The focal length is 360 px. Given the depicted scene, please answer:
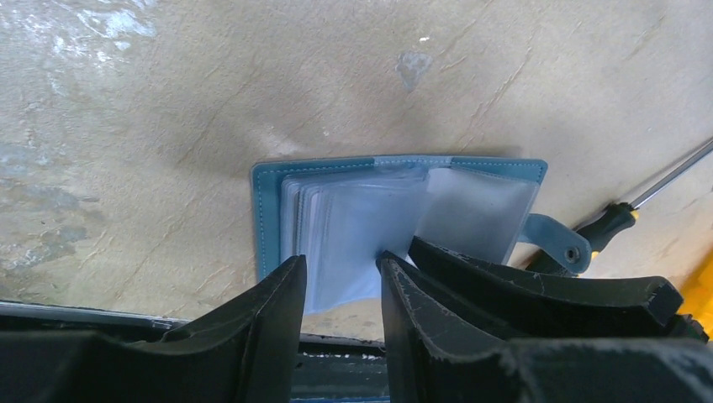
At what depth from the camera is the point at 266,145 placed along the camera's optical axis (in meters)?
0.157

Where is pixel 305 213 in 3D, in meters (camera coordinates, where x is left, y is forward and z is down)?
(0.027, 0.170, 0.004)

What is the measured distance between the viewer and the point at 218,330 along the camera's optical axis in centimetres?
7.5

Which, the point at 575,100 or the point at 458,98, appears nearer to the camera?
the point at 458,98

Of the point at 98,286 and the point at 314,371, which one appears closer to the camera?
the point at 98,286

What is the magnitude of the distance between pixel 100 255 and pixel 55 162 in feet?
0.161

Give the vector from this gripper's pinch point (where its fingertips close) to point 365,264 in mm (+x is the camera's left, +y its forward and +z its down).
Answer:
(-10, 58, 10)

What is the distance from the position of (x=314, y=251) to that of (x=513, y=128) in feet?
0.417

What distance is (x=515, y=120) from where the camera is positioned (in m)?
0.196

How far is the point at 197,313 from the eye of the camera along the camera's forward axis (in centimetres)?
20.4

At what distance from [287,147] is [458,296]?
0.105 m

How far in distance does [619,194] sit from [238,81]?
28.6cm

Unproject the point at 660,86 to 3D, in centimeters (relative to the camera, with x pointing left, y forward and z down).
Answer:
(-18.2, 21.8, -7.3)

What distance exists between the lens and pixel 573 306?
138mm

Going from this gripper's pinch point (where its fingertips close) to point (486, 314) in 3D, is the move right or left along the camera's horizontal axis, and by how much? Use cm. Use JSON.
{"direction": "right", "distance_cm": 6.3}

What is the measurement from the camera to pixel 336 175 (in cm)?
17.2

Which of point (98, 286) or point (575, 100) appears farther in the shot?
point (575, 100)

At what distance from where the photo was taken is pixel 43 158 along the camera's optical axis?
0.427 ft

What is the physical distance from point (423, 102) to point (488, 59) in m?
0.036

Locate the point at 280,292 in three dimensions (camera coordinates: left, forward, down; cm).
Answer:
(2.3, 10.1, 2.5)

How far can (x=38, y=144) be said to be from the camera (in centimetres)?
12.7

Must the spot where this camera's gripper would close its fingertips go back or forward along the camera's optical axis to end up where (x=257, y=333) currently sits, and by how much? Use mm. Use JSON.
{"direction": "back", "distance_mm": 72}

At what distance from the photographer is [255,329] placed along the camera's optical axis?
7.6 cm

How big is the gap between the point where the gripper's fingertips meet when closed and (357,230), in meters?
0.043

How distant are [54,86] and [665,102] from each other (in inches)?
12.50

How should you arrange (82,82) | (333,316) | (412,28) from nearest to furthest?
(82,82)
(412,28)
(333,316)

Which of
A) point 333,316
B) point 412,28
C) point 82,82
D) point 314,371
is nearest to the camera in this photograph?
point 82,82
